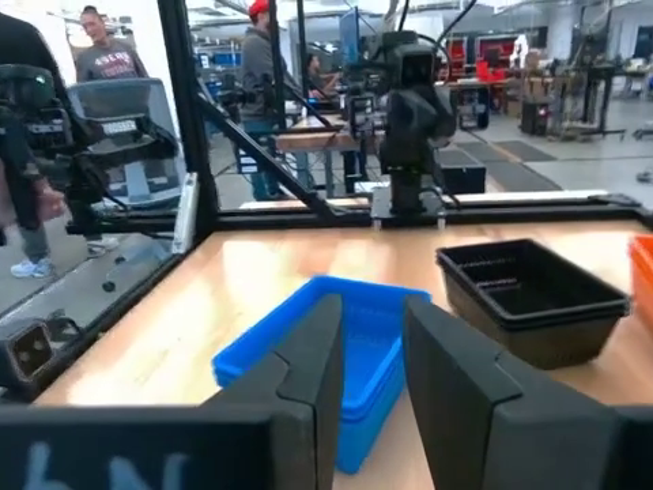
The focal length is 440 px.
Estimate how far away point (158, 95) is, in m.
2.176
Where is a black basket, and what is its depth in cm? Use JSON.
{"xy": [531, 294], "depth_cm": 48.2}
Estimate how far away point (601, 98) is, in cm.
477.6
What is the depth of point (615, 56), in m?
4.618
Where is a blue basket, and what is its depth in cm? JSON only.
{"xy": [369, 338], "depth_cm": 42.0}
